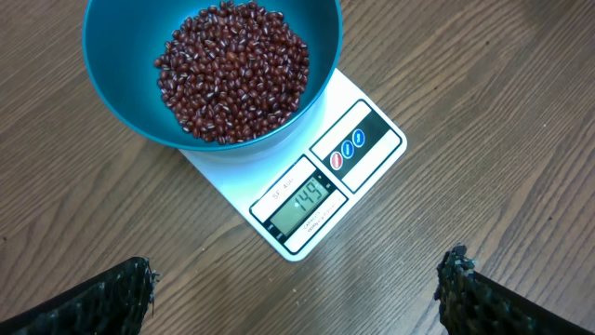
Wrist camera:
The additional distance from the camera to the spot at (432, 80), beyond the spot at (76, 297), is 232 mm.
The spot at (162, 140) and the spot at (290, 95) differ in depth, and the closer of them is the spot at (162, 140).
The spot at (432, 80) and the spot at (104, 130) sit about 323 mm from each other.
